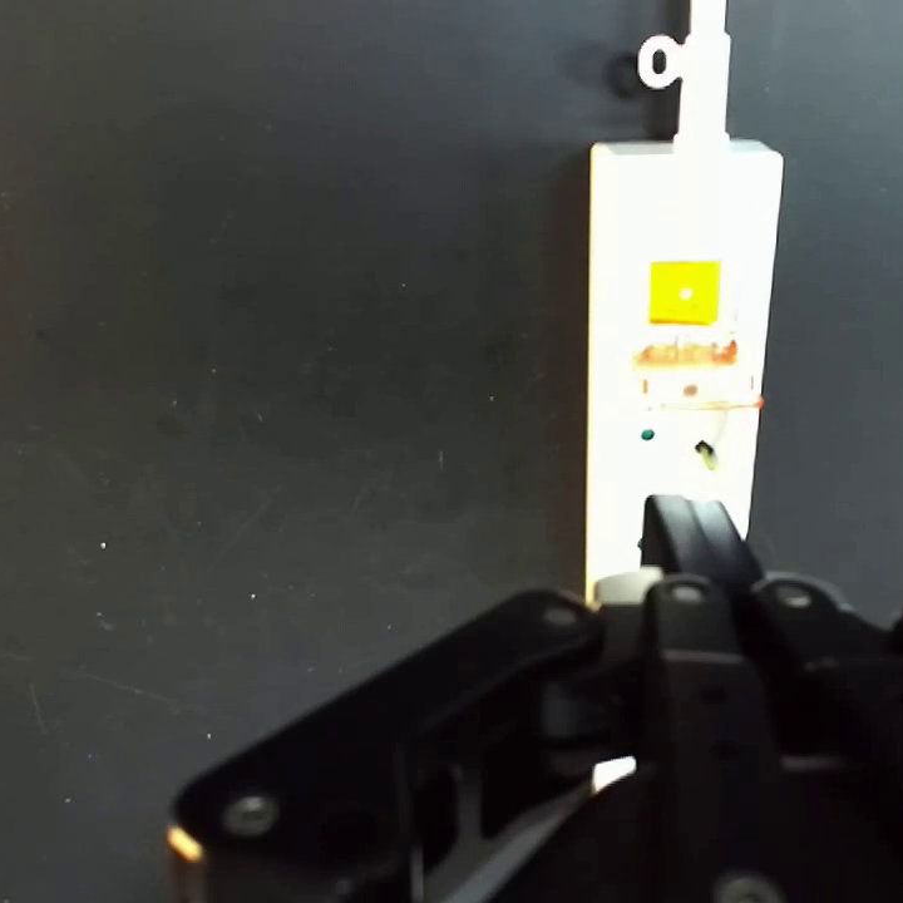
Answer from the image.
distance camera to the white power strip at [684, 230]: 11 inches
